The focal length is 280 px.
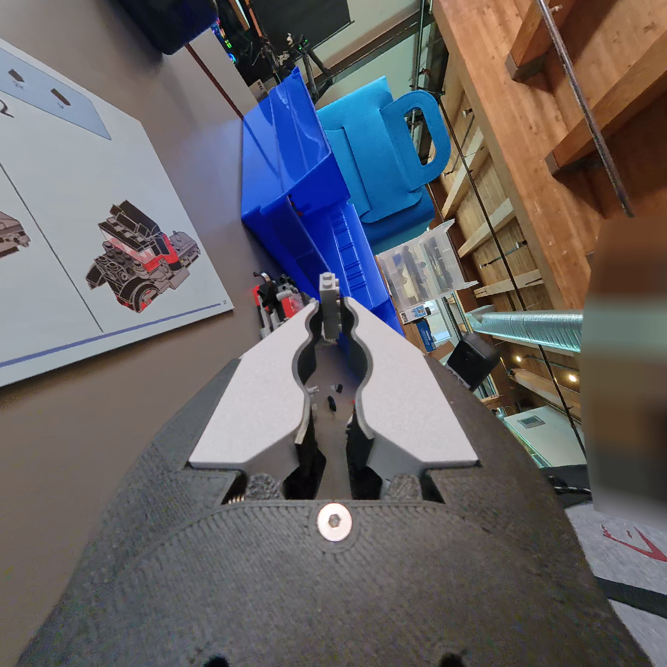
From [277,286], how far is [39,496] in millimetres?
179

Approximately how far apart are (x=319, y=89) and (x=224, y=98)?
3.87 meters

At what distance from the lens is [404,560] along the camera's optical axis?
46 mm

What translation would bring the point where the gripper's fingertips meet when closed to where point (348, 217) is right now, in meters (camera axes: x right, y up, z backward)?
(0.028, 0.197, -0.362)

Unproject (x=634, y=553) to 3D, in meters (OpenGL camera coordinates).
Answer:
(0.220, -0.161, -0.205)

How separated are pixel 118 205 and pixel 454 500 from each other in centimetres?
17.6

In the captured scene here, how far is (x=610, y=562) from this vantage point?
0.675 ft

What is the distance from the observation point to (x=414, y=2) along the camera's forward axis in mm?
3783

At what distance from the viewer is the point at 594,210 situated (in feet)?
10.50

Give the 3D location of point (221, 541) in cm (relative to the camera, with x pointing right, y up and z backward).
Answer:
(-1.9, -3.6, -4.8)

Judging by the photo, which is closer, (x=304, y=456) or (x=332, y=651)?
(x=332, y=651)

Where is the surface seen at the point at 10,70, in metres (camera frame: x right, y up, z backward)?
(-0.124, 0.101, -0.108)

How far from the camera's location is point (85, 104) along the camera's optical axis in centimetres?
13.7

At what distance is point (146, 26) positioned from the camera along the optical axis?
21.9 centimetres

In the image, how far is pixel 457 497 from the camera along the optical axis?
57 millimetres

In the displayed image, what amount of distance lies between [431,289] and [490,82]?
3.34 m

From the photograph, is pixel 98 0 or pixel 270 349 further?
pixel 98 0

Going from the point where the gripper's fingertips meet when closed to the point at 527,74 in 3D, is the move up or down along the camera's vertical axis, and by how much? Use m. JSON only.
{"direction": "up", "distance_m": 2.959}

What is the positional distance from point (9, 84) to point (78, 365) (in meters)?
0.11

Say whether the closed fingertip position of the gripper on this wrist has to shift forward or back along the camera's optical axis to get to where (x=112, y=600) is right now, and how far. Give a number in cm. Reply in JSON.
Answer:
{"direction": "back", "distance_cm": 11.1}

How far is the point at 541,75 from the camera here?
10.544 ft

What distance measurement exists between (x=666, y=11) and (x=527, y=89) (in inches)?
54.11

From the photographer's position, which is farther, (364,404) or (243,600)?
(364,404)

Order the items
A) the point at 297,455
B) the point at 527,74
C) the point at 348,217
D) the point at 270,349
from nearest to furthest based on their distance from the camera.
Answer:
the point at 297,455 → the point at 270,349 → the point at 348,217 → the point at 527,74

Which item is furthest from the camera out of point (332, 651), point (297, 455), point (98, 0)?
point (98, 0)

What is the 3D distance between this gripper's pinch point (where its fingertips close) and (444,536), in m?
0.12

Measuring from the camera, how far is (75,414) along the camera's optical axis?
0.287 feet
